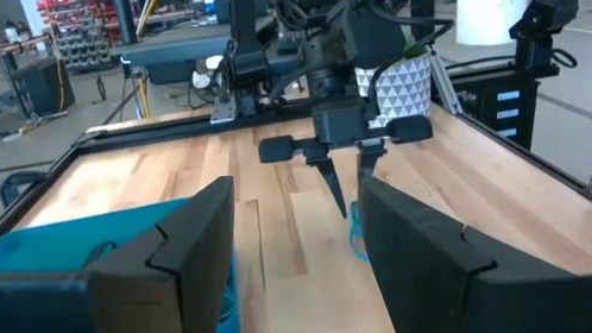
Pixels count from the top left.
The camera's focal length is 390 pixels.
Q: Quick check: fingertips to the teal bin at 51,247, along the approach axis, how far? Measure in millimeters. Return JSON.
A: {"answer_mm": 262}
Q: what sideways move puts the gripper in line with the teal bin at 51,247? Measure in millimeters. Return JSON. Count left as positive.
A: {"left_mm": 250}
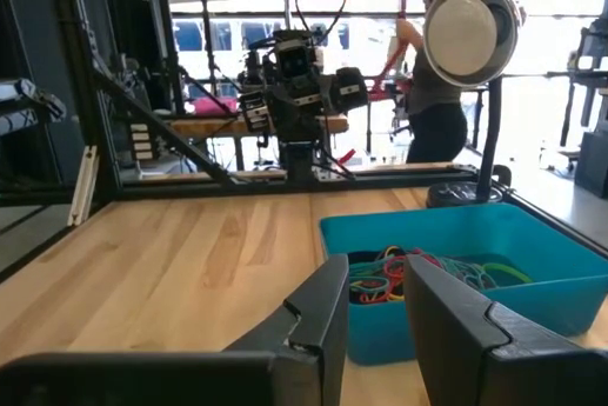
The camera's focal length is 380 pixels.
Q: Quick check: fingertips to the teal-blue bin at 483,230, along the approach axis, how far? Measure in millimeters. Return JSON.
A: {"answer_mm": 367}
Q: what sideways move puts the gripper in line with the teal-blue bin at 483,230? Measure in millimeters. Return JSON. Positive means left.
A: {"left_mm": -170}
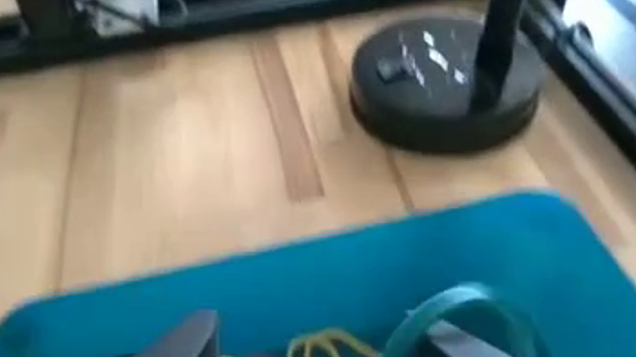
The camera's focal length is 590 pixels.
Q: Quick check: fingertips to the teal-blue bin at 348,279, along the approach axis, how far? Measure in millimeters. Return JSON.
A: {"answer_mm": 154}
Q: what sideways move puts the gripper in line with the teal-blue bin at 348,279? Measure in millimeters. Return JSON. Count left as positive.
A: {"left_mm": -27}
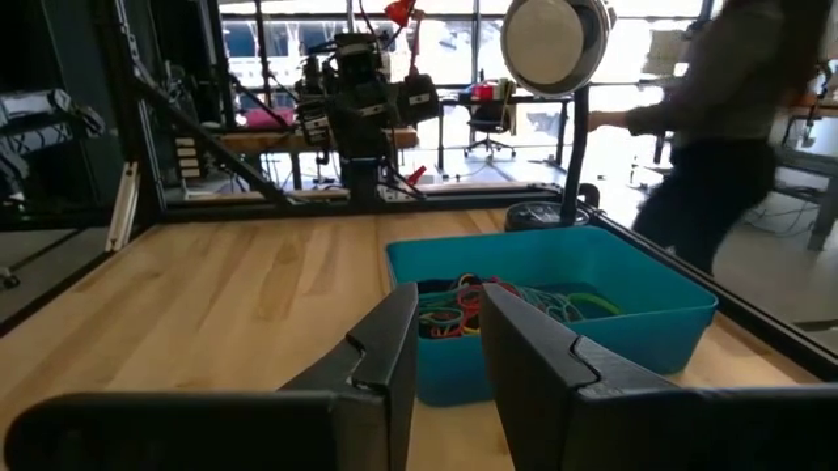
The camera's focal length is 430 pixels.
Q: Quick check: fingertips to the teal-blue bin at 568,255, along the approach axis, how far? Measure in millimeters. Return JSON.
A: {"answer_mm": 367}
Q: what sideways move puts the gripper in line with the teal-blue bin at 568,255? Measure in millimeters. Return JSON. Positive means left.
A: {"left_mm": -170}
